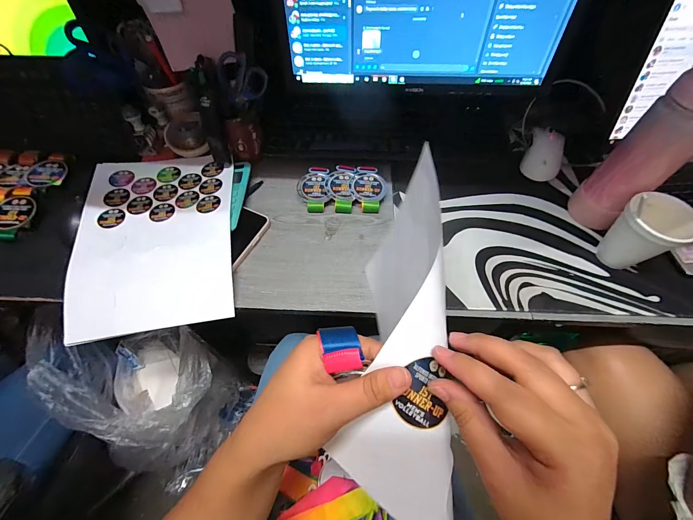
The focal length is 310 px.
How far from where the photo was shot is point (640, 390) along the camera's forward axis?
0.48 metres

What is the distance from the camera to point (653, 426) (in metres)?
0.46

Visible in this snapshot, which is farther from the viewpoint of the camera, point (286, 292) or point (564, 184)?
point (564, 184)

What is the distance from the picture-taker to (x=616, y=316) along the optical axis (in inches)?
16.09

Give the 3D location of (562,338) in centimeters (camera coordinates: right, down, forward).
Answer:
(40.8, 14.7, 59.2)

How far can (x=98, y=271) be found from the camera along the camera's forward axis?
1.355 feet

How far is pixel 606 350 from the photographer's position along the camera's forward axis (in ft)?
1.70

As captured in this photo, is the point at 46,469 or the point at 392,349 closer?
the point at 392,349

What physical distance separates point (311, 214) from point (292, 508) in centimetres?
39.1

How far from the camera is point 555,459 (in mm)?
153

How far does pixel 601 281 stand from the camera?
0.44 metres

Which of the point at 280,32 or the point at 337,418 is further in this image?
the point at 280,32

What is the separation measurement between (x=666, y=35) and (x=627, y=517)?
0.73 m

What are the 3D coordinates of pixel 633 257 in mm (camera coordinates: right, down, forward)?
(386, -3, 423)

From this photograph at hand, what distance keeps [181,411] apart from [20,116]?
0.59 m

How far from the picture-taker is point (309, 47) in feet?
1.63

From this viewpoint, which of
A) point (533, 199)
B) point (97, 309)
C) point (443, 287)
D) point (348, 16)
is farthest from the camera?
point (533, 199)

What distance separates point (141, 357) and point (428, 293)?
0.73 meters

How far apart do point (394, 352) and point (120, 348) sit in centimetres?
69.4

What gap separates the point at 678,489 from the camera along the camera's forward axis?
347mm

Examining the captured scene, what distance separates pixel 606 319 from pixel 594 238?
12.8 cm

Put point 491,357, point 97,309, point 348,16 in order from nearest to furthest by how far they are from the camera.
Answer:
1. point 491,357
2. point 97,309
3. point 348,16

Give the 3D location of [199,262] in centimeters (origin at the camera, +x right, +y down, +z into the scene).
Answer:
(-19.8, 0.3, 42.4)
